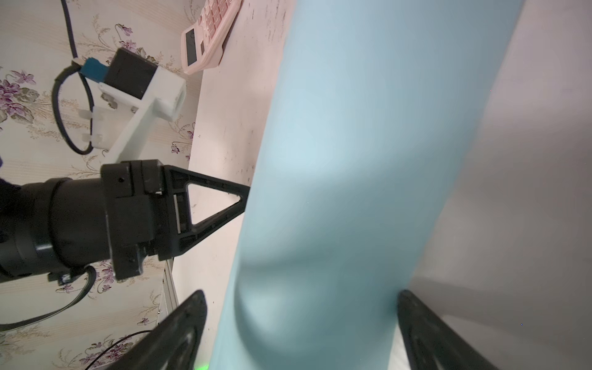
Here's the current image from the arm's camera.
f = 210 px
Operator: how do i move the hand so it points straight at the calculator seen at x=202, y=37, left/right and up/down
Use a full sentence.
Robot: For a straight-on approach to the calculator seen at x=202, y=37, shift the end effector 16.2cm to the left and 13.6cm up.
Operator: How far in the gripper's pointing direction does the calculator seen at x=202, y=37 lie beyond the fingertips? Use a full sentence.
Robot: The along-axis distance from the fingertips to the calculator seen at x=202, y=37 works out to 34.4cm.
